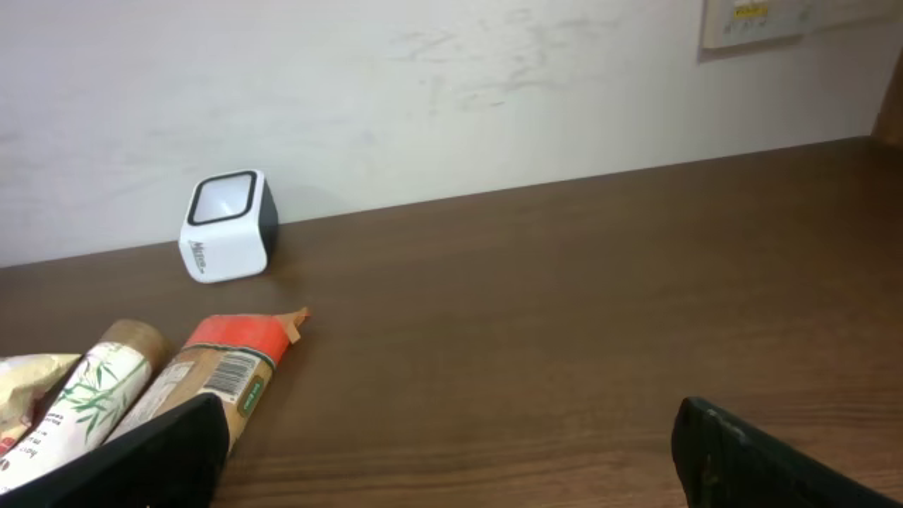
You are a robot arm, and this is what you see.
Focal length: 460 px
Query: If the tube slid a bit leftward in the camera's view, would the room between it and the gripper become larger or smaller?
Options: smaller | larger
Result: larger
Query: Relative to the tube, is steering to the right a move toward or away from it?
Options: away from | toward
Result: away from
